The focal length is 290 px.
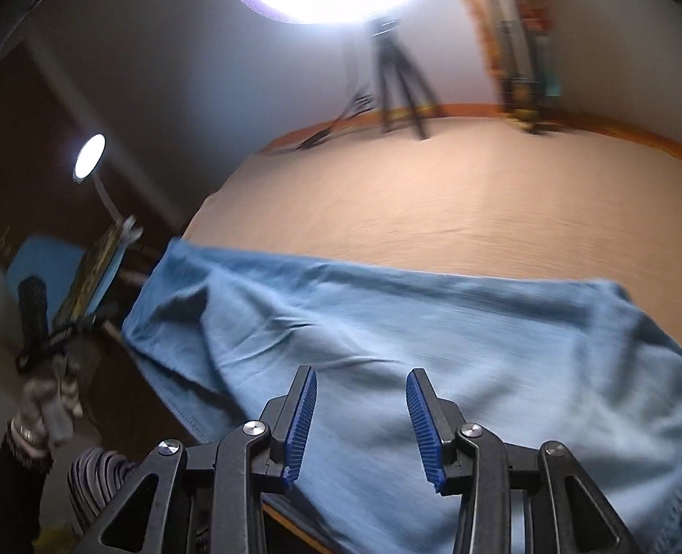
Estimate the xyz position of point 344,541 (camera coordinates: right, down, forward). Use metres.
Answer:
(0.000, 0.208, 0.160)

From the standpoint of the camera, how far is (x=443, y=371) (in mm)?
200

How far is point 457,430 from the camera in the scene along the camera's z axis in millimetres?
70

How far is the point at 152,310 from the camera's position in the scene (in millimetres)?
451

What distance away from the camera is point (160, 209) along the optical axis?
147.6cm

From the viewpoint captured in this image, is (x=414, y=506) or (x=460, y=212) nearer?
(x=414, y=506)

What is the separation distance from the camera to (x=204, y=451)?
6.8cm

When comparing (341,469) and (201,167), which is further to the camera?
(201,167)

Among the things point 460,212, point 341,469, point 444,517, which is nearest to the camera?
point 444,517

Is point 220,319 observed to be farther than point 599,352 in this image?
Yes

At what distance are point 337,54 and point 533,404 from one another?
0.605 m

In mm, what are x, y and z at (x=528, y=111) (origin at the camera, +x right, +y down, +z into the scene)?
(269, -250, 313)

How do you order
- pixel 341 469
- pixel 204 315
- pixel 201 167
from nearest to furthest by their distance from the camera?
pixel 341 469 < pixel 204 315 < pixel 201 167

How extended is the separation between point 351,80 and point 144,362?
63.5cm

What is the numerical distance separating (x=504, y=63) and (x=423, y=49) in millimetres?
139

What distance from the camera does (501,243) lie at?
0.782 ft

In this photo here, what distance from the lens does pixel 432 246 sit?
269 mm

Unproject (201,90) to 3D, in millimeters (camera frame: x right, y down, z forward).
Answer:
(-393, -525, 626)

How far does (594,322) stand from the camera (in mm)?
159

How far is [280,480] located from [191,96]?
0.942 metres

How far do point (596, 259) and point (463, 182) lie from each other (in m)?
0.166

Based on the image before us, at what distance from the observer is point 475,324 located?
0.682 feet

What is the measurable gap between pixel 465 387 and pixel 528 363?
5.2 centimetres
